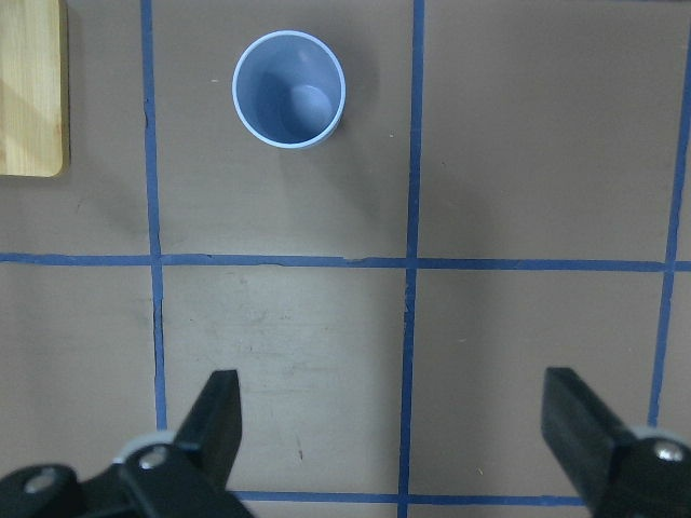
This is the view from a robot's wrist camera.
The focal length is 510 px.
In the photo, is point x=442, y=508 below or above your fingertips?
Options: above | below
below
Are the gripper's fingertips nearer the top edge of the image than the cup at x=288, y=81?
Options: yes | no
no
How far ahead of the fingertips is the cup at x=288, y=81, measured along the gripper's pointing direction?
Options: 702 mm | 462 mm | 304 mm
304 mm
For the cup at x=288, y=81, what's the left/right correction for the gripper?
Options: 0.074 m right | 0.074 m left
0.074 m left
